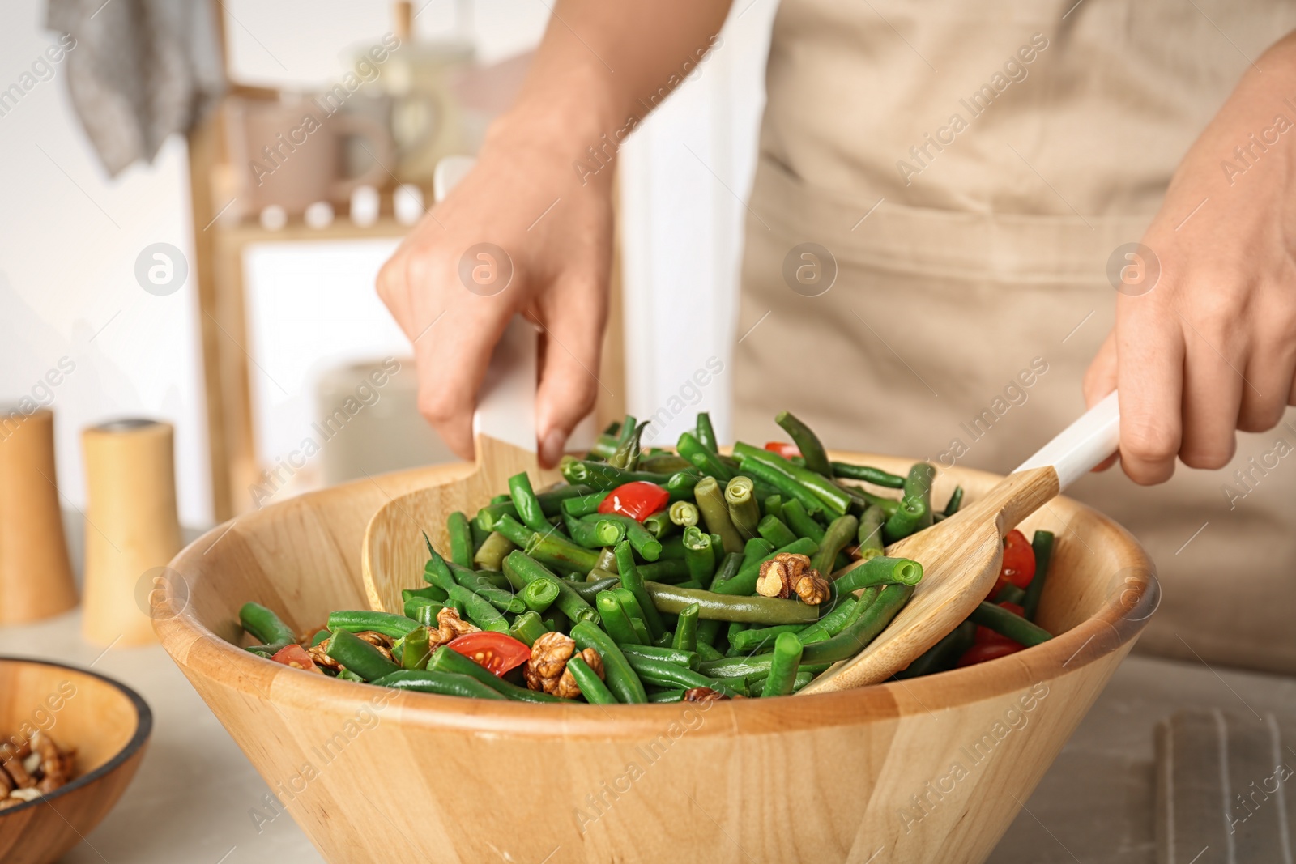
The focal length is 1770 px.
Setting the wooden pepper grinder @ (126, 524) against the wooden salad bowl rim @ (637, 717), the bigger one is the wooden salad bowl rim.
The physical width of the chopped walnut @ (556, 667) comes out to 0.020 m.
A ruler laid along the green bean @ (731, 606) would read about 0.056 m.
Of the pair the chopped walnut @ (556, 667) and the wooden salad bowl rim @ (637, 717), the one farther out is the chopped walnut.
